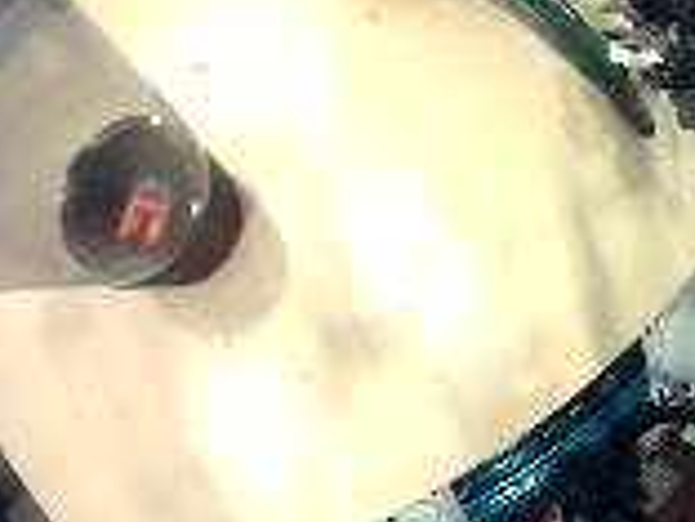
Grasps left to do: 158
Question: Estimate depth: pixel (113, 372). Round it.
Answer: 10 in

Question: Depth estimate for pixel (474, 515), please. Round it.
Answer: 13 in

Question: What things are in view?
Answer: A dark round object with a red mark, a large pale surface, a shiny blue strip, a green strip and some dark clutter.

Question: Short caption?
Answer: Blurry dark disc over a pale surface

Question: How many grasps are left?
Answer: There are 158 grasps left to do.

Question: Depth of the point at (91, 145) from the viewer? Round it.
Answer: 3 in

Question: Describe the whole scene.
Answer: A bright, pale surface with a curved edge fills most of this blurry photo. At the left, a dark round piece with a red mark sits at the end of a greyish, see-through shape and casts a shadow. Shiny blue and green strips and dark clutter lie along the right side.

Question: depth from camera for pixel (287, 122)
Round it.
Answer: 11 in

